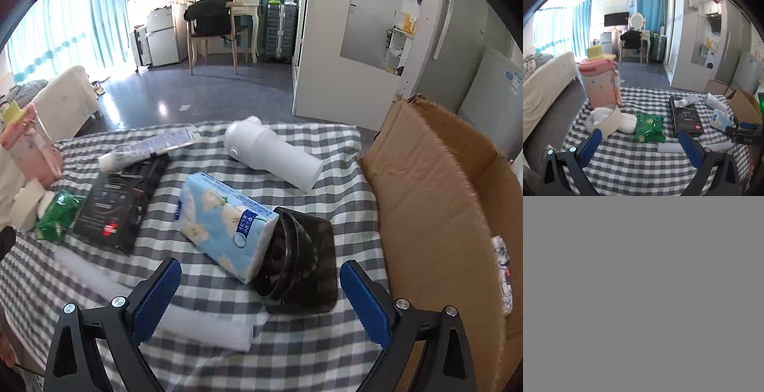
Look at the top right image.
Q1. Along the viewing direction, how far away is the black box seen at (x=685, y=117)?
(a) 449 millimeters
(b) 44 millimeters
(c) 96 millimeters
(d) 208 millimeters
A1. (d) 208 millimeters

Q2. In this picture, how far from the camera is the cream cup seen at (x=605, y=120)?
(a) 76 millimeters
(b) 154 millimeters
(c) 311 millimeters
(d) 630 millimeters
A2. (b) 154 millimeters

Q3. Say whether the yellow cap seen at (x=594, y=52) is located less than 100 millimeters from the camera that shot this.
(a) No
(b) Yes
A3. (a) No

